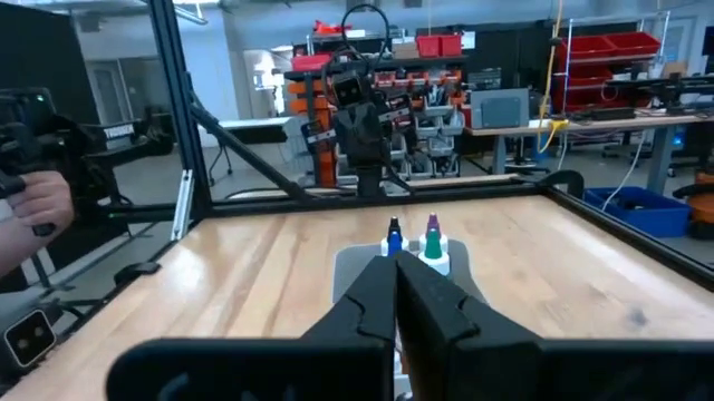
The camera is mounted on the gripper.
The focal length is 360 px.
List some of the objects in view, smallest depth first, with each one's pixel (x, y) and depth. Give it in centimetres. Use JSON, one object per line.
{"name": "red plastic bin", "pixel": [428, 46], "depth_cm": 215.5}
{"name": "red plastic bin", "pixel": [451, 46], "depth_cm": 216.0}
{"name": "cardboard box", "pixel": [405, 50], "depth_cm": 216.6}
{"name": "gray metal box", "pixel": [503, 108], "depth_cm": 220.4}
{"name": "blue plastic bin", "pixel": [657, 215], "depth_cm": 223.3}
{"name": "red plastic bin", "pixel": [317, 61], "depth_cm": 245.3}
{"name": "cardboard box", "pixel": [669, 68], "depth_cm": 350.3}
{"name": "red plastic bin", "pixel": [629, 43], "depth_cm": 356.2}
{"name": "red plastic bin", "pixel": [596, 47], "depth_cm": 358.1}
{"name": "red plastic bin", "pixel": [589, 76], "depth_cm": 361.9}

